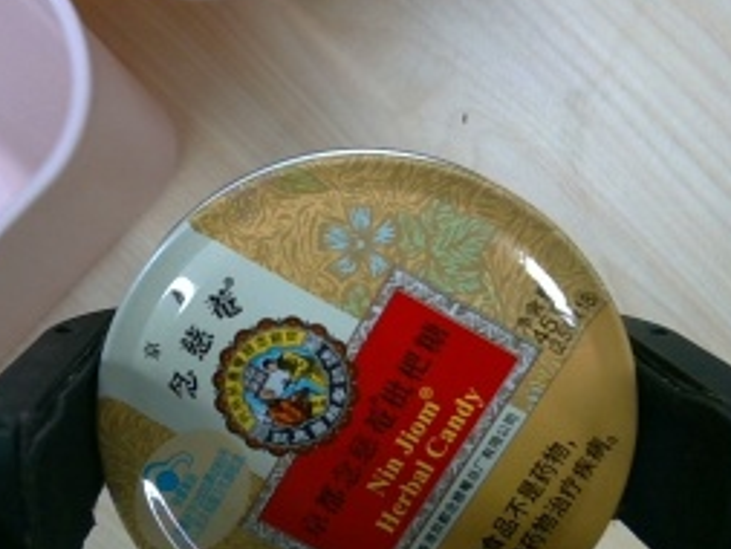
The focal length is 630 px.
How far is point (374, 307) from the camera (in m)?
0.068
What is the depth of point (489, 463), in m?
0.071
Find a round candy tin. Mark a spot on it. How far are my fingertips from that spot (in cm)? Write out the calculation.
Where the fingertips would meet: at (343, 342), depth ≈ 11.2 cm
Round candy tin: at (368, 377), depth ≈ 7.0 cm
Ahead = object depth - fingertip depth = 7.0 - 11.2 = -4.2 cm
Right of the fingertips ≈ -0.1 cm
Down from the fingertips ≈ 0.1 cm
Straight-line distance = sqrt(ahead^2 + right^2 + down^2) = sqrt((-4.2)^2 + (-0.1)^2 + 0.1^2) = 4.2 cm
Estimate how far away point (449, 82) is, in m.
0.234
